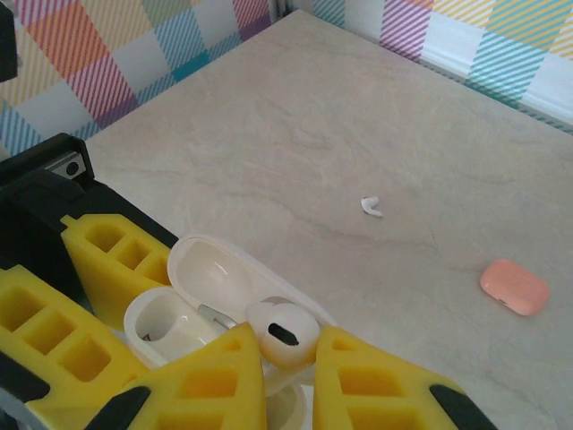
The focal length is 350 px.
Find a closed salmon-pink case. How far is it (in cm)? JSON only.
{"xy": [514, 287], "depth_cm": 36.1}
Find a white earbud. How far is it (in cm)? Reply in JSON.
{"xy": [281, 333], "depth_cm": 8.6}
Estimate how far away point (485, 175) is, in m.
0.460
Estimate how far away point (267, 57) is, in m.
0.655
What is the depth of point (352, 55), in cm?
62.8
